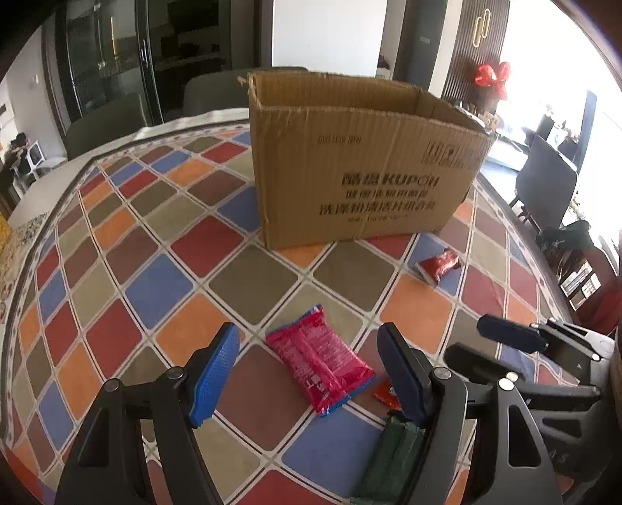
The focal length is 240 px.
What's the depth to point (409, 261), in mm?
Approximately 252 millimeters.

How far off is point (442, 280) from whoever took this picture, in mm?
Approximately 239 millimeters.

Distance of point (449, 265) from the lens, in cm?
Approximately 23.1 centimeters.

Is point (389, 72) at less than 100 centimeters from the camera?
No.

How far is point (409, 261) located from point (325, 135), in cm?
Approximately 16.9 centimeters.

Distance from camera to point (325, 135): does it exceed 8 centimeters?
Yes.

